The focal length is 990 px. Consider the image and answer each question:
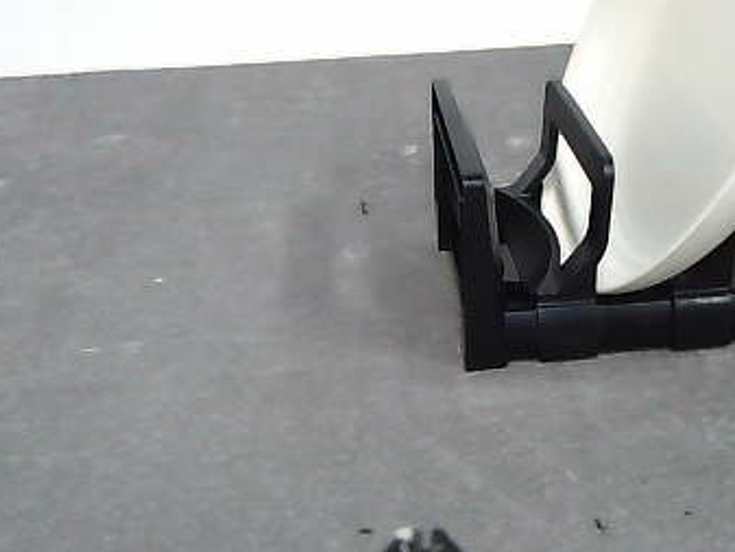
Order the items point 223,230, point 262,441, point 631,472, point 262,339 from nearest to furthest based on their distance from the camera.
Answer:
point 631,472 → point 262,441 → point 262,339 → point 223,230

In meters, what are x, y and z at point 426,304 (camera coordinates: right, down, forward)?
(0.026, 0.012, 0.430)

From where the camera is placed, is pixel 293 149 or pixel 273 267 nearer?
pixel 273 267

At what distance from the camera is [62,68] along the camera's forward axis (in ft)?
2.531

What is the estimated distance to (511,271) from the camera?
41.5cm

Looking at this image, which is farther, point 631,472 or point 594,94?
point 594,94

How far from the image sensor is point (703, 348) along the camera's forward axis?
1.260 feet

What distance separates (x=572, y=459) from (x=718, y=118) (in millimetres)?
143

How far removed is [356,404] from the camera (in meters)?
0.366

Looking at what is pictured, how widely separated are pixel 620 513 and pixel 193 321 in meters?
0.206

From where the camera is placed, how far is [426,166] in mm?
566

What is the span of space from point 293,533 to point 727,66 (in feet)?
0.785

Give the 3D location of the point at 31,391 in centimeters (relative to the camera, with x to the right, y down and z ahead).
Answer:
(-13.0, 4.5, 39.0)

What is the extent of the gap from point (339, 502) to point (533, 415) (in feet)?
0.265

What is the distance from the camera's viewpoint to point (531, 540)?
0.975ft

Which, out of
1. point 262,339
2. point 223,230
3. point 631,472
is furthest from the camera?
point 223,230

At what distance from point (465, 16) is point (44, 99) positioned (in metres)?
0.310

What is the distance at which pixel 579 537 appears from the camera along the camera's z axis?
29.6 cm

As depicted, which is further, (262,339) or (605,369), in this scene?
(262,339)

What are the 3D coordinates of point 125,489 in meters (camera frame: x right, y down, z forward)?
(-0.081, 0.072, 0.333)

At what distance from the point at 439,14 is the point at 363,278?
1.219 feet

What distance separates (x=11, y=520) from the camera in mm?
323

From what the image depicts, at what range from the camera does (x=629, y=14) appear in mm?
453
